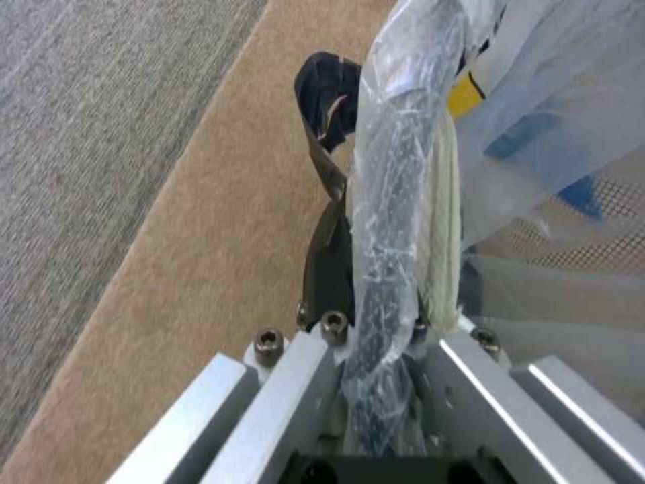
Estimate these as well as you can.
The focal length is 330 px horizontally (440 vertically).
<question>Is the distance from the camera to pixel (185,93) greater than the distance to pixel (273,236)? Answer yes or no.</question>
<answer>yes</answer>
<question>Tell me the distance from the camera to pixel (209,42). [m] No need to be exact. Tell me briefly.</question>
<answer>Looks like 0.46m.</answer>
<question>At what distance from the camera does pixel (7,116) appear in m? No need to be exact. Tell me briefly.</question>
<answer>Somewhere near 0.41m.</answer>
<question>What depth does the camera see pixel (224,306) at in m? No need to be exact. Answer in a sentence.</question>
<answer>I'd estimate 0.35m.</answer>
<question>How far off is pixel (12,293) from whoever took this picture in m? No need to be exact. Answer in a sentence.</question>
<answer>Its depth is about 0.35m.</answer>
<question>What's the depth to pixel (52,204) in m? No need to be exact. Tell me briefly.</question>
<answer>Close to 0.38m.</answer>
